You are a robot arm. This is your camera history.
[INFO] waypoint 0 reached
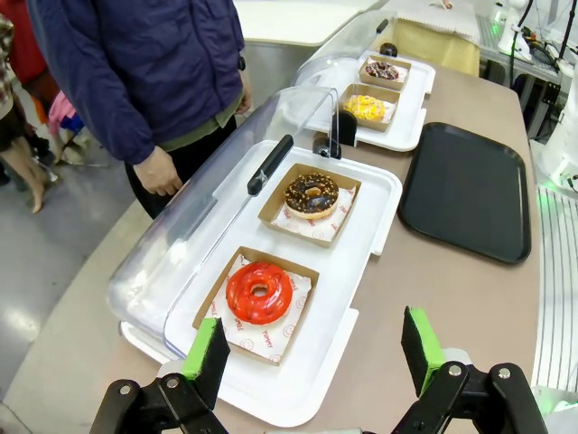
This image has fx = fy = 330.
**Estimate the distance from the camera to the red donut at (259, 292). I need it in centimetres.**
44.8 cm

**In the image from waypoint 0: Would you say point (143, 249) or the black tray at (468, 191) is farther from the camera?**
the black tray at (468, 191)

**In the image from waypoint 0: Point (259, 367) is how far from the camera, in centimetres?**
40.0 cm

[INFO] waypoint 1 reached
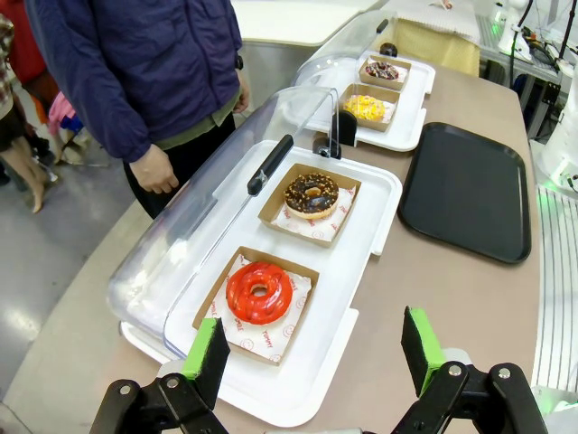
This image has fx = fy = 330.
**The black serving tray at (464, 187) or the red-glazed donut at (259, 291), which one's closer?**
the red-glazed donut

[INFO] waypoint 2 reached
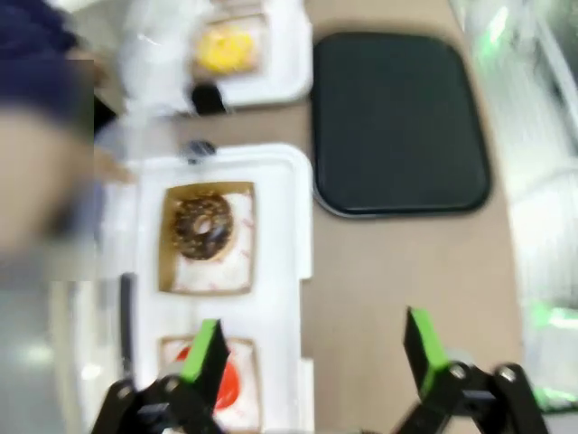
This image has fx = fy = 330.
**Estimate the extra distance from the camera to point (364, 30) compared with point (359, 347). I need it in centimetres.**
11.1 cm

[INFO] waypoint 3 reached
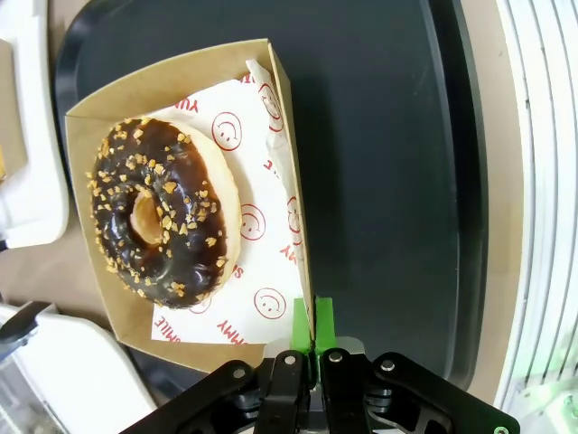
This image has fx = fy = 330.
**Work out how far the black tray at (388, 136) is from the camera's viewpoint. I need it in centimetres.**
16.1 cm

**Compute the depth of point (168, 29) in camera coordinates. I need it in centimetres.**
16.9 cm

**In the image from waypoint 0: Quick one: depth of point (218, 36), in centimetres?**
64.6 cm

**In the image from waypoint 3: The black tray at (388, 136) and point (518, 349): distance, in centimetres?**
33.8 cm

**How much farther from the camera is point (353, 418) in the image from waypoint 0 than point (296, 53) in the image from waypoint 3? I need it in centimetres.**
19.7 cm

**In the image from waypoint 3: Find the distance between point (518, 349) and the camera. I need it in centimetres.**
30.9 cm

